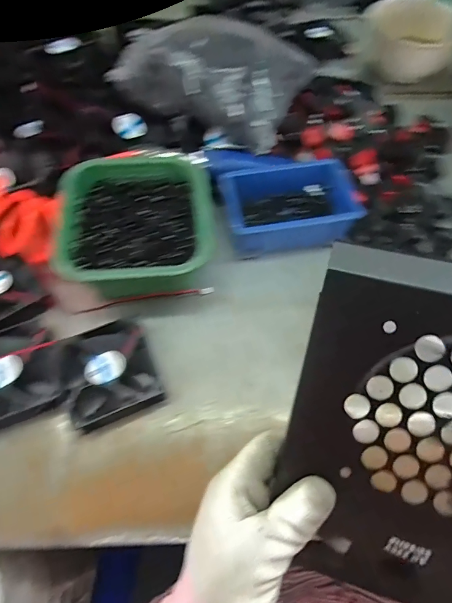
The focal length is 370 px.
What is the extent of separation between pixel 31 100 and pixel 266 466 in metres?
0.588

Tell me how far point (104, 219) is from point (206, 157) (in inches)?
5.88

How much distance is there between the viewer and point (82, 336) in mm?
394

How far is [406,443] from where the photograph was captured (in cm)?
18.2

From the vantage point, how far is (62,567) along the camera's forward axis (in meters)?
0.507

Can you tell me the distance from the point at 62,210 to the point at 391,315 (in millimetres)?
359

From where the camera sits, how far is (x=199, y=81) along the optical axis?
43.1 cm

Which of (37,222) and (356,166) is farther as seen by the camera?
(356,166)

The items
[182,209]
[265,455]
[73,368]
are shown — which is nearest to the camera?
[265,455]

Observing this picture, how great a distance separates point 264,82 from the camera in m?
0.455

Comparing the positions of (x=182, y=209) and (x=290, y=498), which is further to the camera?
(x=182, y=209)

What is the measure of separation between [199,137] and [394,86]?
0.399 metres

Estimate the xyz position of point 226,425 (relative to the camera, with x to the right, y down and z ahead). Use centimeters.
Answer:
(0.1, 11.9, 35.6)

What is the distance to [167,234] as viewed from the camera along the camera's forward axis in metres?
0.422

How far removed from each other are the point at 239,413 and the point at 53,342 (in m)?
0.204

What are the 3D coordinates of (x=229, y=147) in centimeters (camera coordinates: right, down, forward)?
(0.5, -20.5, 49.3)

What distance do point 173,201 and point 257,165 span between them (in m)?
0.118

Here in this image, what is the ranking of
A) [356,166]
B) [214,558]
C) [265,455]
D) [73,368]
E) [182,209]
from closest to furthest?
1. [214,558]
2. [265,455]
3. [73,368]
4. [182,209]
5. [356,166]

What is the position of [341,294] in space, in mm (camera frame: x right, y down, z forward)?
(55, -3, 176)

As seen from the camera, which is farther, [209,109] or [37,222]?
[209,109]

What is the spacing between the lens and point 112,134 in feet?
1.530

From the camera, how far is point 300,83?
0.519 metres

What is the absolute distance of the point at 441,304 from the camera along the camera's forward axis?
166 mm
